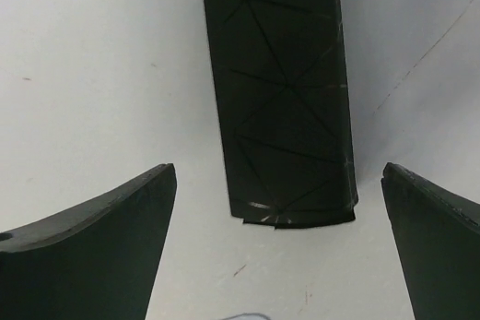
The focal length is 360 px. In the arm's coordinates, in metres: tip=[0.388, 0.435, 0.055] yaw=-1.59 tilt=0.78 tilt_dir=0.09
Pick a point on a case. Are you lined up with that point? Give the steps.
Case: at (276, 62)
Going straight down, the gripper lands at: (279, 166)
Error right in the picture ~ 0.000 m
Error up in the picture ~ 0.044 m
Picture right, in the arm's axes = (cos(yaw), sin(yaw)) = (cos(-1.59), sin(-1.59)) = (-0.019, -1.000)
Picture up, in the arm's axes = (-sin(yaw), cos(yaw)) = (1.000, -0.019)
Move = error right * picture right + error up * picture up = 0.000 * (-0.019, -1.000) + 0.044 * (1.000, -0.019) = (0.044, -0.001) m
New position = tip + move = (0.388, 0.435) + (0.044, -0.001) = (0.432, 0.434) m
Distance to move = sqrt(0.044**2 + (-0.001)**2) = 0.044 m
Lined up (within 0.02 m)? 0.044 >= 0.02, so no
